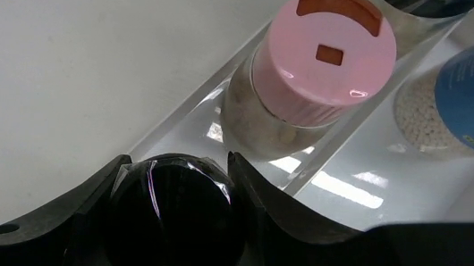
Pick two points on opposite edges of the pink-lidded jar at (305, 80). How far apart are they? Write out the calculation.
True span ≈ 4.2 cm
Edge pixels: (267, 33), (336, 118)
Span in pixels = √((336 - 267)² + (118 - 33)²) = 109 px
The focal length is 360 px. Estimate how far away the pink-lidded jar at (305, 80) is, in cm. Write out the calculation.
Distance from the camera = focal length × true span / span in pixels = 360 × 4.2 / 109 = 13.9 cm
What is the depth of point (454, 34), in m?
0.239
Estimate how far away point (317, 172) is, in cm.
22.3
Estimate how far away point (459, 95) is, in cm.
17.6
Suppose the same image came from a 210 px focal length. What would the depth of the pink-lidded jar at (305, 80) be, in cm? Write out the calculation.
Distance from the camera = focal length × true span / span in pixels = 210 × 4.2 / 109 = 8.1 cm
